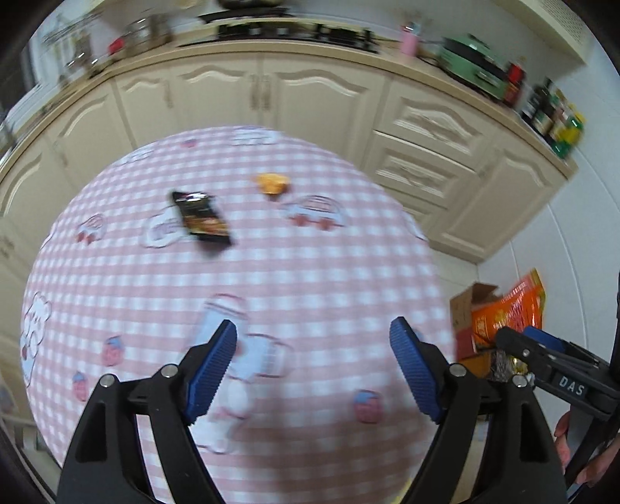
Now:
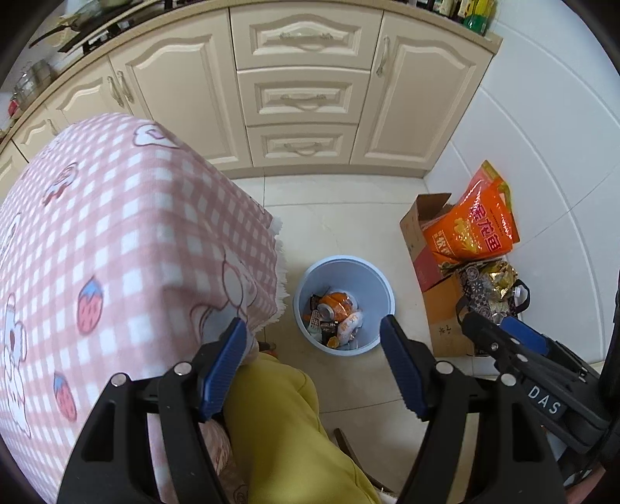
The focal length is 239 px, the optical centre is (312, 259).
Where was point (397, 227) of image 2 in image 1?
[447, 302]
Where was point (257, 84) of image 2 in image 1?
[385, 149]
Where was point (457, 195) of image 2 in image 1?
[503, 289]
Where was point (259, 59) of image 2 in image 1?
[396, 128]
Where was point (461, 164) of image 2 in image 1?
[513, 263]
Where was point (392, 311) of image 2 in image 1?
hidden
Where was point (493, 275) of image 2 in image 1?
[515, 361]
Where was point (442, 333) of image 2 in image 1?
hidden
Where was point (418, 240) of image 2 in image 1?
[464, 319]
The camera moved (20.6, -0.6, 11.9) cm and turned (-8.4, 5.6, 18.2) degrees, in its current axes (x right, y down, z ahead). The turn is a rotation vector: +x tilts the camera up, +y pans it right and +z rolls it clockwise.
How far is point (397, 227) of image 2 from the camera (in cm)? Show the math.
In image 1: (447, 302)
Lens distortion: too large to triangulate
Estimated depth ≈ 95.7 cm
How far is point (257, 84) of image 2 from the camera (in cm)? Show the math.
In image 1: (385, 149)
Lens distortion: too large to triangulate
Estimated depth ≈ 57.3 cm
